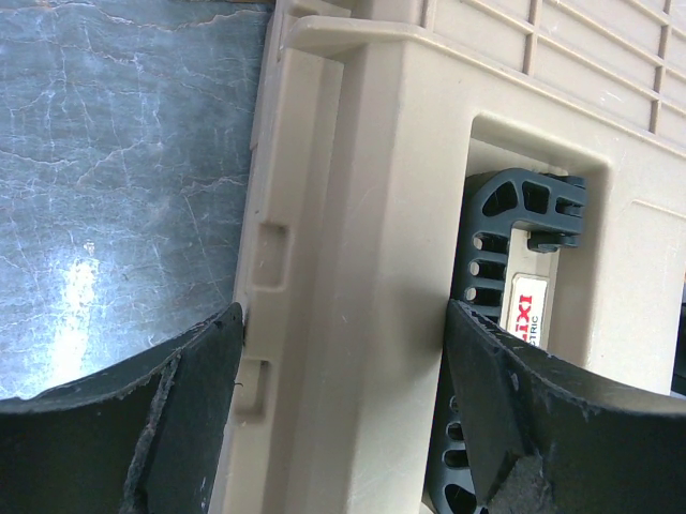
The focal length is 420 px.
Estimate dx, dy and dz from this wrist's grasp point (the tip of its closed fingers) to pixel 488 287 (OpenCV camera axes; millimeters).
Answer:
(53, -9, 5)

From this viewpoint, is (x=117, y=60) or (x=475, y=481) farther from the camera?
(x=117, y=60)

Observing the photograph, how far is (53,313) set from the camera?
0.28m

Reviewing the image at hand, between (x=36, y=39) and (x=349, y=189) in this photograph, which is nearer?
(x=349, y=189)

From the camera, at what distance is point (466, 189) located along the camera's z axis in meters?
0.16

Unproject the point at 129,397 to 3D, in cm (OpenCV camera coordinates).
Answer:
(-3.8, 2.4, 7.2)

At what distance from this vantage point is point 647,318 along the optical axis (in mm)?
201

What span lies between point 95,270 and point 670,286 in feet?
1.13

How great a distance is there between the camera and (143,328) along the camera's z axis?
0.30 metres

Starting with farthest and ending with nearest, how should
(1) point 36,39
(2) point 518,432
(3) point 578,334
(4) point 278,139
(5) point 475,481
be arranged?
(1) point 36,39 → (3) point 578,334 → (4) point 278,139 → (5) point 475,481 → (2) point 518,432

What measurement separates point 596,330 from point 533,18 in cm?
13.1

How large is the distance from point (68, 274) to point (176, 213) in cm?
8.1

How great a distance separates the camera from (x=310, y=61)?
0.14 m

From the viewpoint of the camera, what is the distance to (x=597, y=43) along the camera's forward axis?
174mm

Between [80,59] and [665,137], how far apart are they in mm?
347

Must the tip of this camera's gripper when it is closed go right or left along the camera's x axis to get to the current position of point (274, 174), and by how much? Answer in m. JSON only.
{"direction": "left", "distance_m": 0.023}

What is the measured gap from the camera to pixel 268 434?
14.2cm

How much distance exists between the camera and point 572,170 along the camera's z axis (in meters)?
0.19

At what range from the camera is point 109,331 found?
0.29 m

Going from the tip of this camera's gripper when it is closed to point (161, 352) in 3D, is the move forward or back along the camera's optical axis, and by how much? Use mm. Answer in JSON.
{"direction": "back", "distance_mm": 50}

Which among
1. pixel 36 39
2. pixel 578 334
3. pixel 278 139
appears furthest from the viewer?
pixel 36 39

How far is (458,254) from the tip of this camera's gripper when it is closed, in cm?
4.7

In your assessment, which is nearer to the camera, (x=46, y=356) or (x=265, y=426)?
(x=265, y=426)

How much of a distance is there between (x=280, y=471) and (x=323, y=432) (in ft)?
0.09

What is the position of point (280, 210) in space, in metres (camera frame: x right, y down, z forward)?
(-0.023, -0.016, 0.140)

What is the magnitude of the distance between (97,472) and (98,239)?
26.4 cm

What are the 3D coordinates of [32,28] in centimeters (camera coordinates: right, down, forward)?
(-20.1, -14.6, 26.5)
